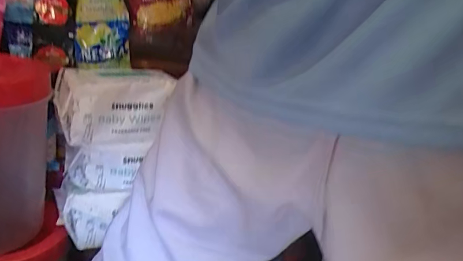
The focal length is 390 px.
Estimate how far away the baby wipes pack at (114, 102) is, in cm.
57.1
